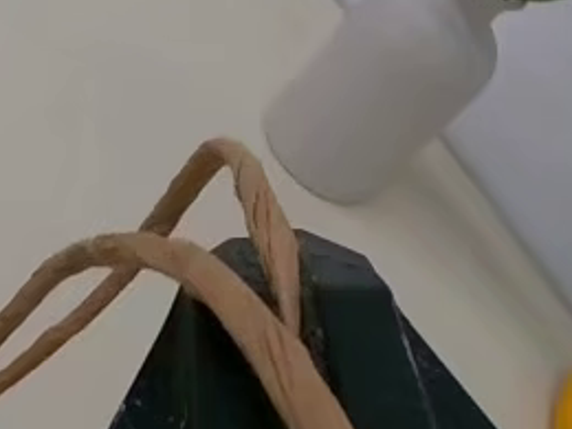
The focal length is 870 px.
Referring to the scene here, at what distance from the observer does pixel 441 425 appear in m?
0.067

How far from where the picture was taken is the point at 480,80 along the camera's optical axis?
441mm

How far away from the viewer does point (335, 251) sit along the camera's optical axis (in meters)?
0.083

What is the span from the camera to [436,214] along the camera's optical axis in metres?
0.547

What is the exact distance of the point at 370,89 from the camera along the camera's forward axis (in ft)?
1.458

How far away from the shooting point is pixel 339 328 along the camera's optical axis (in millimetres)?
72

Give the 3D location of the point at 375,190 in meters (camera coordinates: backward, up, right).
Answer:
(-0.492, 0.013, 0.049)

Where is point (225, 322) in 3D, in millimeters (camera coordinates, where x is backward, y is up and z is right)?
(-69, -9, -5)

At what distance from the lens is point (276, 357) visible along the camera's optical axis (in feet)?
0.218

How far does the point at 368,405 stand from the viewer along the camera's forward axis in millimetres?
66

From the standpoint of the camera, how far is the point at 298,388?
65 mm
